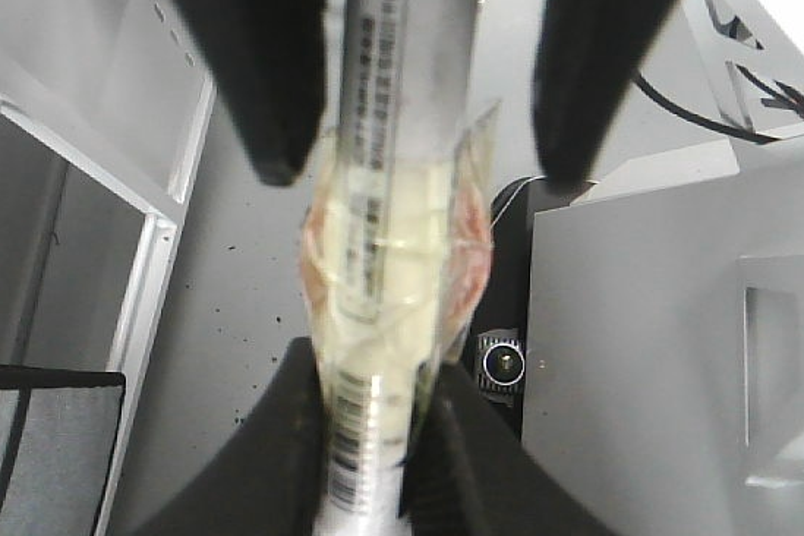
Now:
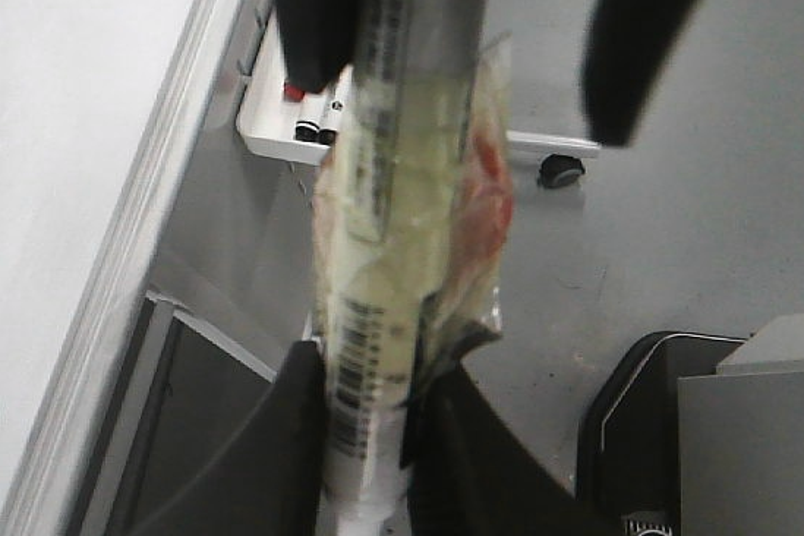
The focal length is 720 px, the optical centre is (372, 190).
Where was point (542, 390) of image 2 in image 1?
hidden
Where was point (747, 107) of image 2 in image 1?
out of view
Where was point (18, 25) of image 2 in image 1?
out of view
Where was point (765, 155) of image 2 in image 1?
hidden
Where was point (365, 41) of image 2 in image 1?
moved
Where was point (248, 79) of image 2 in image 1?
out of view
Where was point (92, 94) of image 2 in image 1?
out of view
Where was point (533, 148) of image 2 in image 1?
hidden
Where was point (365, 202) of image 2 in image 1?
moved
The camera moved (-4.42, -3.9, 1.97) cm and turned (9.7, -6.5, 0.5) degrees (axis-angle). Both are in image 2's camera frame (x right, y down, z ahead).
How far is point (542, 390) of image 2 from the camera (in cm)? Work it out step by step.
Same point in image 1: hidden, so can't triangulate
Estimated depth ≈ 101.9 cm
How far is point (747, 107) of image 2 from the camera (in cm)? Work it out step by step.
Same point in image 1: out of view, so can't triangulate
Estimated depth ≈ 117.9 cm
